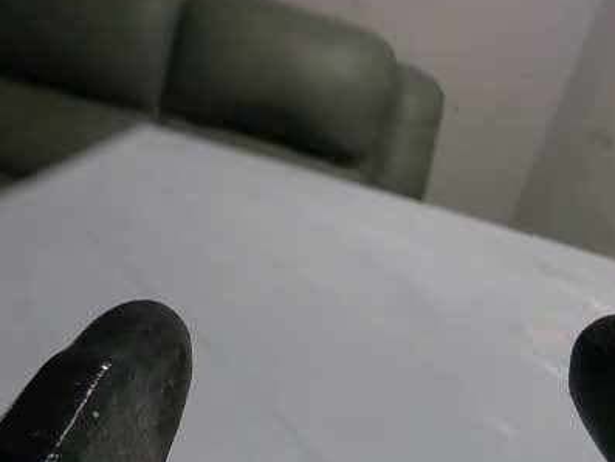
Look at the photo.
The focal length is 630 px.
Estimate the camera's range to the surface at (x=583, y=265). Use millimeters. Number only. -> 750
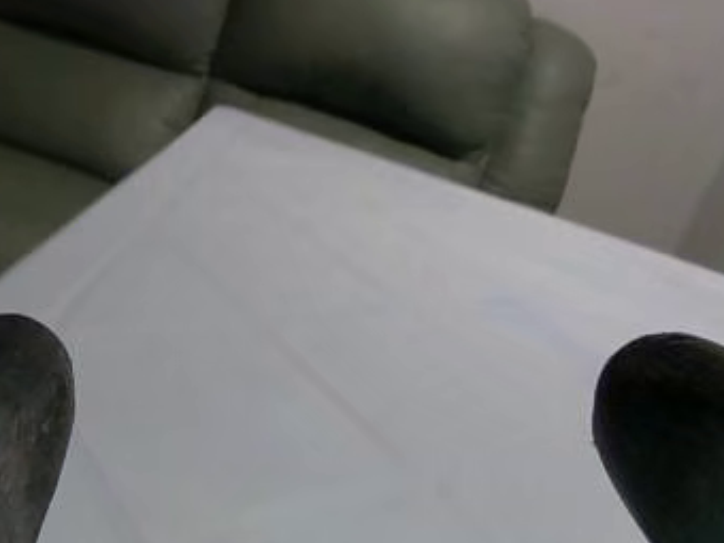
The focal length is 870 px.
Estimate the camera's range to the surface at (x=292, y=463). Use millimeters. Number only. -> 281
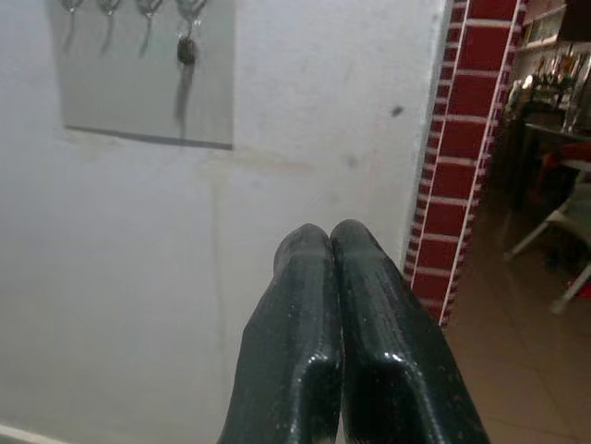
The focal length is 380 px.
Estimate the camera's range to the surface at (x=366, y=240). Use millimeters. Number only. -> 85
